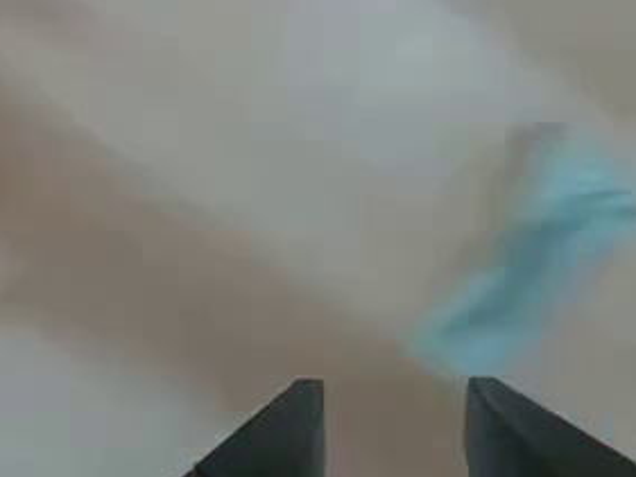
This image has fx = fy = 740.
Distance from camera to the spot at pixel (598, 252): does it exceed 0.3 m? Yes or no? no
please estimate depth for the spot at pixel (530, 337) Close to 0.17 m.
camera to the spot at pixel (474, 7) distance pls About 0.17 m from the camera.
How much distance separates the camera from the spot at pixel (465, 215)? The camera is 0.17 m from the spot at pixel (465, 215).
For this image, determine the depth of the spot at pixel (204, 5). 0.18 m from the camera.
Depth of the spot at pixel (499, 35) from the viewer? 0.17 m from the camera.
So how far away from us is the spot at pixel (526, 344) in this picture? The camera is 0.17 m from the spot at pixel (526, 344).
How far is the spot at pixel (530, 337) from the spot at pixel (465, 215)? I get 0.03 m.
